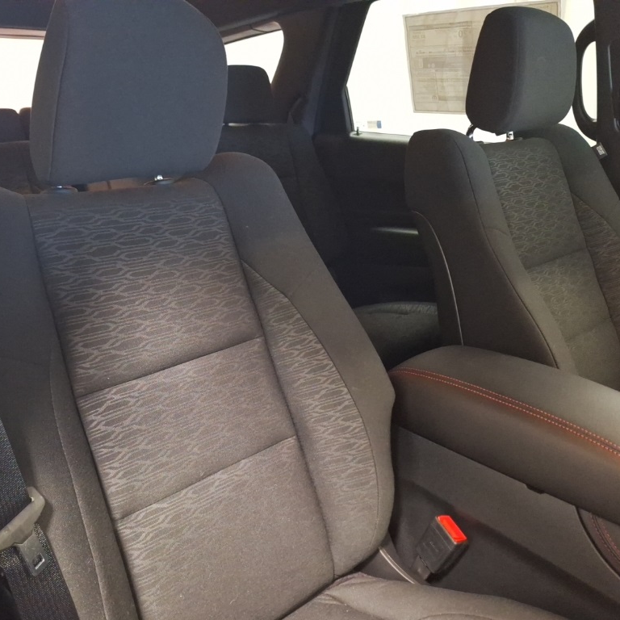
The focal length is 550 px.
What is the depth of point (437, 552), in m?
0.763
